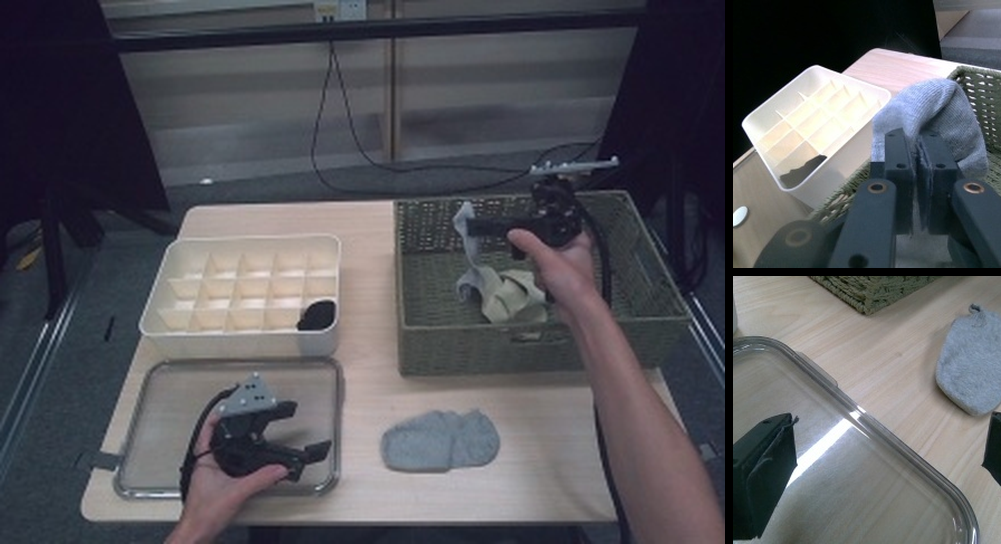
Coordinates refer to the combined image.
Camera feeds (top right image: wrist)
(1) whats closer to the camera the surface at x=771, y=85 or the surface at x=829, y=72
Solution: surface at x=829, y=72
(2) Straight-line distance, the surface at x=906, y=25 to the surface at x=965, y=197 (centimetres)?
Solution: 151.7
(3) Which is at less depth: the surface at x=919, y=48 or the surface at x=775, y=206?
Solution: surface at x=775, y=206
